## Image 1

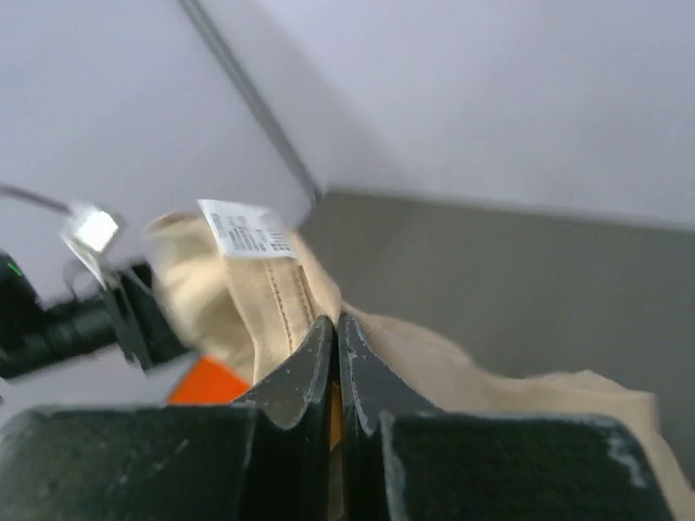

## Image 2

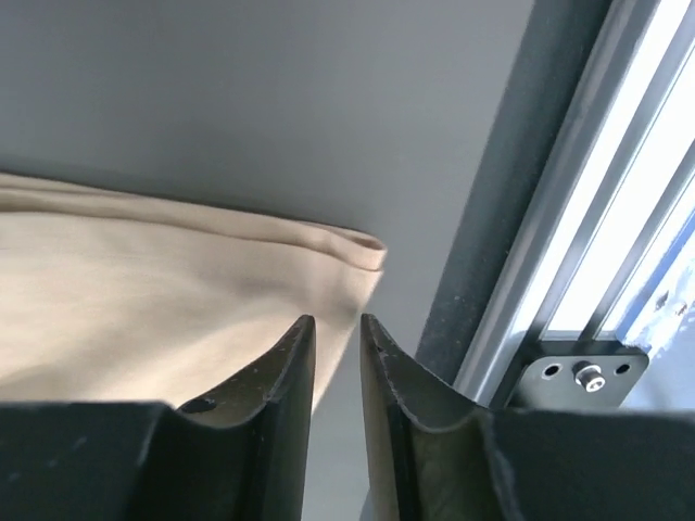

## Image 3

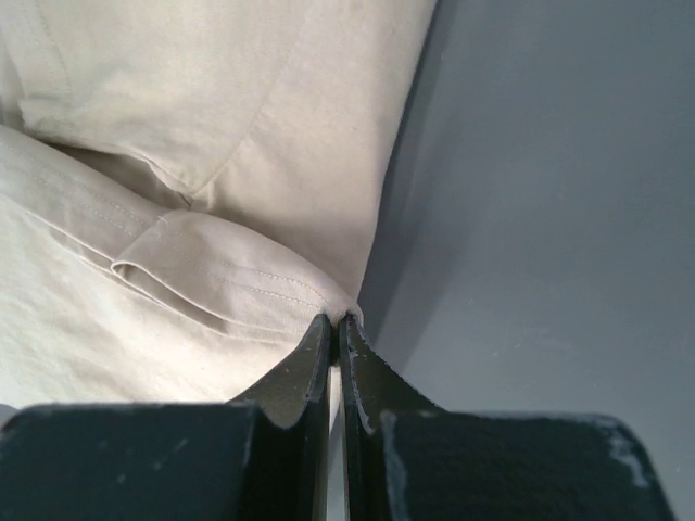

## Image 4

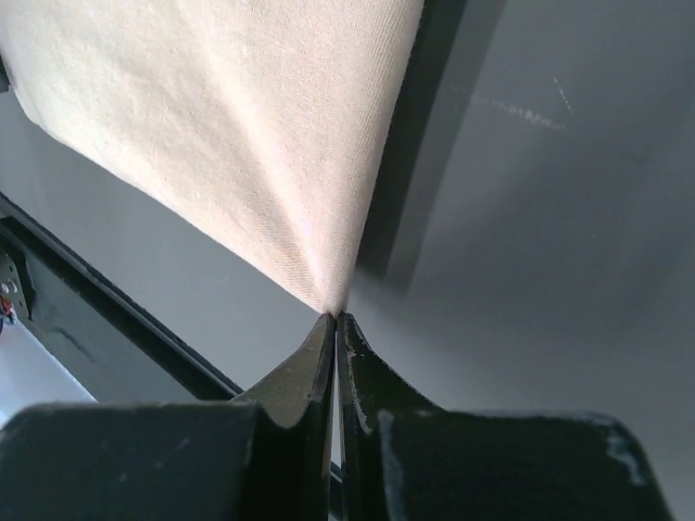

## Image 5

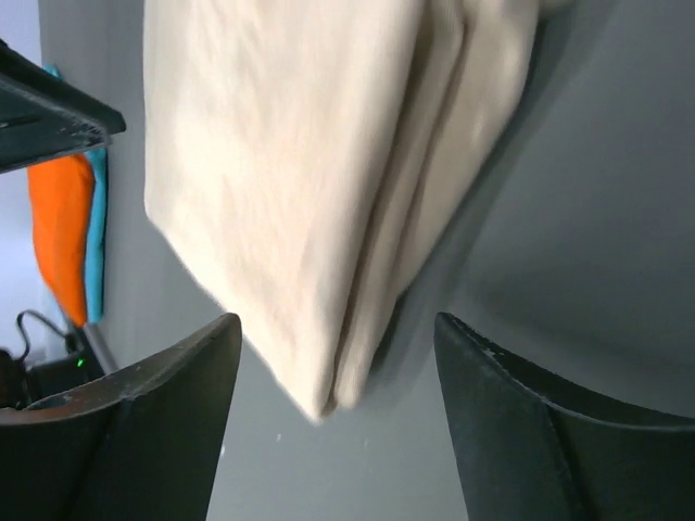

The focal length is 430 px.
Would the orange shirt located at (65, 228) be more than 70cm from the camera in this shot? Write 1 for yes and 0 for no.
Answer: 0
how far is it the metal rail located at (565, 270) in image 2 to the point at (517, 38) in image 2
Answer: 9.8cm.
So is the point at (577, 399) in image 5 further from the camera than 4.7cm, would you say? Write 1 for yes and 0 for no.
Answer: 1
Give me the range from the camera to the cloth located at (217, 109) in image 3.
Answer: 17.3cm.
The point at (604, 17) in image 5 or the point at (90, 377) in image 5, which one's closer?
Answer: The point at (604, 17) in image 5.
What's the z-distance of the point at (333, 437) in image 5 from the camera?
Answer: 22.2cm.
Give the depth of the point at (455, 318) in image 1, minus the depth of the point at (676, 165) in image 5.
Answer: 57.8cm.
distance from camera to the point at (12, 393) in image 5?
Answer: 49.6cm.
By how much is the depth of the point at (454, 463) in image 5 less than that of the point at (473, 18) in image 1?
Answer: 39.8cm.
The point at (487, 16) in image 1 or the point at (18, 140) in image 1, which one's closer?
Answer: The point at (487, 16) in image 1.
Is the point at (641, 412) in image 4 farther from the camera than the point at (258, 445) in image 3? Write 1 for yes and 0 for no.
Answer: 1
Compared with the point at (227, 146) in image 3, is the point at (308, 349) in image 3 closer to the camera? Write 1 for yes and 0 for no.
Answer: 1
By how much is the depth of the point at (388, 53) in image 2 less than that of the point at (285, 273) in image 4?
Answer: 2.3cm.
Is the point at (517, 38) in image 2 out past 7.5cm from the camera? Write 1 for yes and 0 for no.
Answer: 1
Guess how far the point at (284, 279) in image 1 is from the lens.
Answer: 16.7cm.
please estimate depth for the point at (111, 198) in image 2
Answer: 12.8cm.
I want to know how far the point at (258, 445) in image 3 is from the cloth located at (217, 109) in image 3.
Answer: 16.7cm.
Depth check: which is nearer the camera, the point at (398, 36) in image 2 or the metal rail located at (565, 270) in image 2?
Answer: The point at (398, 36) in image 2.
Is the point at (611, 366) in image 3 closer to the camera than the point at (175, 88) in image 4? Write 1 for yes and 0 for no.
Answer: 0
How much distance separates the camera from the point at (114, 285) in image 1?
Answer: 36.8cm.
